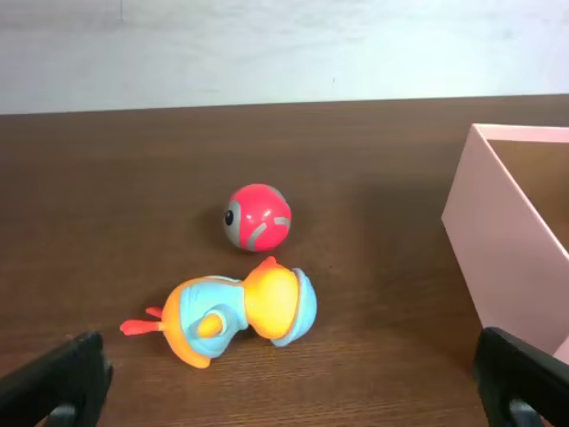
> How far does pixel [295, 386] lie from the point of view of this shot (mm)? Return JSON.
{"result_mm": 247}
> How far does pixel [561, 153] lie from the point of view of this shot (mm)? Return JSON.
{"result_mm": 312}
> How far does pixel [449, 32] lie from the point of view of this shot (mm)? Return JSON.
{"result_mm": 574}
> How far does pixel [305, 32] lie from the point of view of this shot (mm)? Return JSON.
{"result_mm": 561}
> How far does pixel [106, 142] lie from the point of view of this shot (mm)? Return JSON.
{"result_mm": 516}
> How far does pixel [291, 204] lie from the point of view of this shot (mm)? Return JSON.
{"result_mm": 402}
